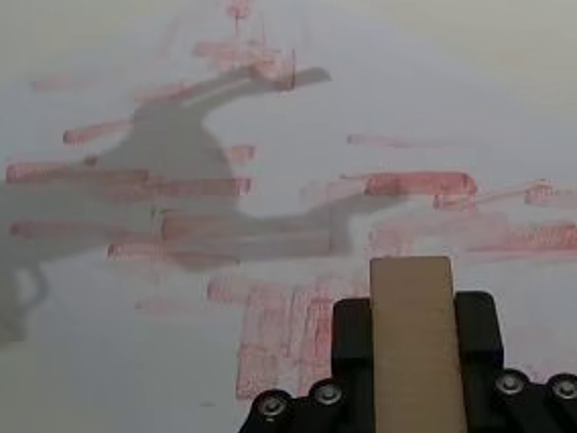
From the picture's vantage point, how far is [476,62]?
0.35m

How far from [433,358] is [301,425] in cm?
2.8

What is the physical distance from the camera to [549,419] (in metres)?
0.14

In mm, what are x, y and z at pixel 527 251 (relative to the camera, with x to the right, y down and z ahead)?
(81, 12, 268)

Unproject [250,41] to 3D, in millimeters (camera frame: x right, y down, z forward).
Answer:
(-17, -82, 372)

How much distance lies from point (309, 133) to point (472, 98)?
71mm

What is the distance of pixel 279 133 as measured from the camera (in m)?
0.32

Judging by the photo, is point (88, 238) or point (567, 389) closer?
point (567, 389)

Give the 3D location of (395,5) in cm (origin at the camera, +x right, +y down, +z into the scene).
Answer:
(5.3, -10.6, 38.9)

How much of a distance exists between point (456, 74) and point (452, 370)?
21.7 cm

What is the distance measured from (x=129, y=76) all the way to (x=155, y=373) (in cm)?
15.8

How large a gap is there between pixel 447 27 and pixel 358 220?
13.5cm

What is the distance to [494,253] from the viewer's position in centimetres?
26.9

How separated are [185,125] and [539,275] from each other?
0.506ft

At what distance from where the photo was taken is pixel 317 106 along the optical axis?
13.12 inches

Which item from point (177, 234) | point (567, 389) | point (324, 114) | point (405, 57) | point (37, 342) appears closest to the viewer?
point (567, 389)

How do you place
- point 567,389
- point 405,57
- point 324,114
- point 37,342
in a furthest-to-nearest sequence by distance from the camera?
point 405,57
point 324,114
point 37,342
point 567,389

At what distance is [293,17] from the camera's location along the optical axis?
0.39 metres

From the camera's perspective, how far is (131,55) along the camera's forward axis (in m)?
0.37

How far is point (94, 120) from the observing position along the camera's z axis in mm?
339

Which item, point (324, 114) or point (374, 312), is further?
point (324, 114)

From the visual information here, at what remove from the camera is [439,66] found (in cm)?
34.8

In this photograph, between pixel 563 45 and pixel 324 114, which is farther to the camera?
pixel 563 45
